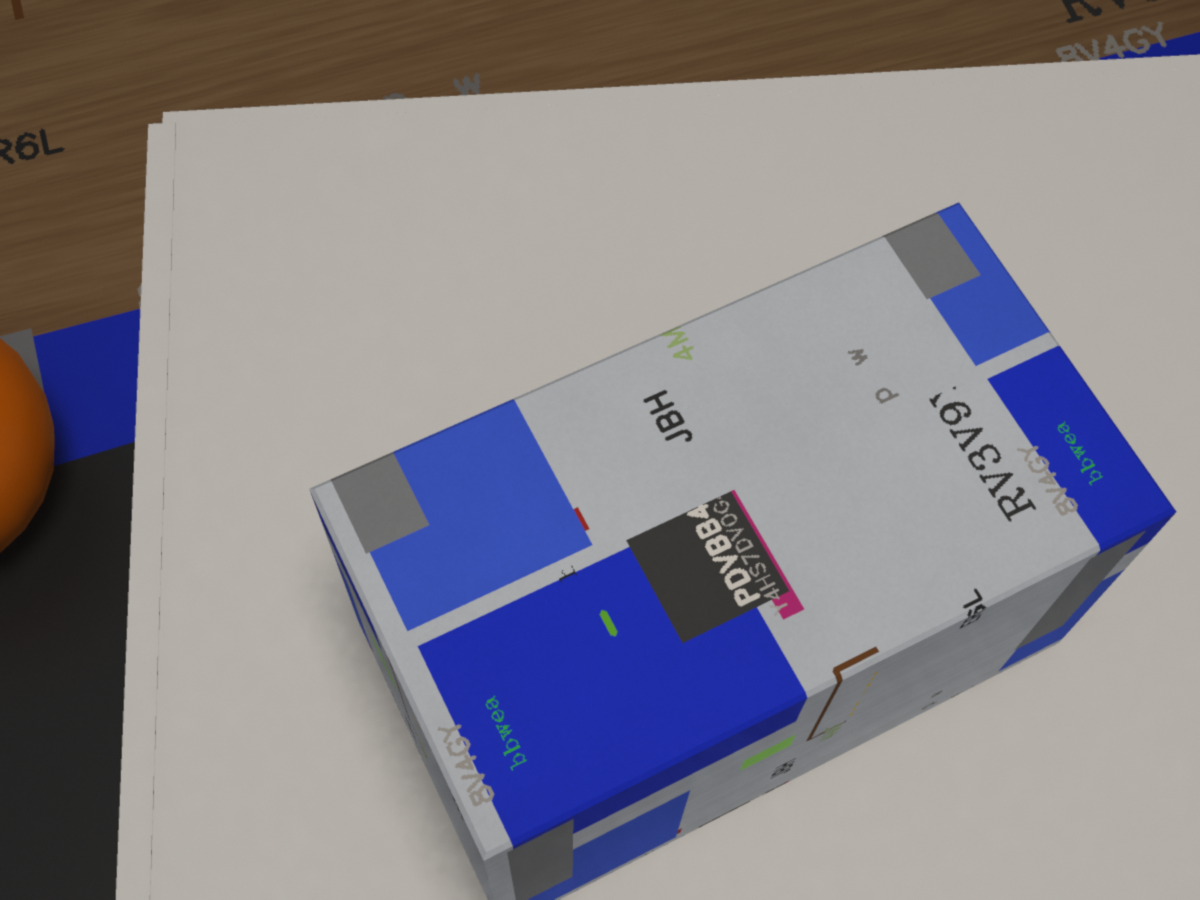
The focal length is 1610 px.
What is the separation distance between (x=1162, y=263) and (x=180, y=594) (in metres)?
0.225

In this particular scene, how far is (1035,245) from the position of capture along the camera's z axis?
36.3 cm

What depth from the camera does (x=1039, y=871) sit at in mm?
305

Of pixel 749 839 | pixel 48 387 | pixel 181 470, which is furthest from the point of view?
pixel 48 387

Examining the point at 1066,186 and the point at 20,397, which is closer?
the point at 1066,186

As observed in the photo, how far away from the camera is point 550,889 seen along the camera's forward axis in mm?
286

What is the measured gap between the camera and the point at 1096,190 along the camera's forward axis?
0.369m

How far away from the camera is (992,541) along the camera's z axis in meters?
0.257

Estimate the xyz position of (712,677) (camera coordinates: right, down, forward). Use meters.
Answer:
(0.017, 0.035, 0.247)

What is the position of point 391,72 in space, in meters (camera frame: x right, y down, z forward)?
(-0.077, -0.139, 0.593)

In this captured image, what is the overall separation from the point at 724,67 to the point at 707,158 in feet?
0.781

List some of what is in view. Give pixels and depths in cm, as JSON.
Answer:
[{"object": "box", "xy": [734, 552], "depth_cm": 25.5}]

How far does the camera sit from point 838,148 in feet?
1.224

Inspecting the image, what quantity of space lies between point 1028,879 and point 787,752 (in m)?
0.061

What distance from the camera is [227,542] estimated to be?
1.082 ft

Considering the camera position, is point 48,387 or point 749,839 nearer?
point 749,839

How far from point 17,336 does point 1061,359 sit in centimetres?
38.8

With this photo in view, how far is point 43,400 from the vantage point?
0.489 metres
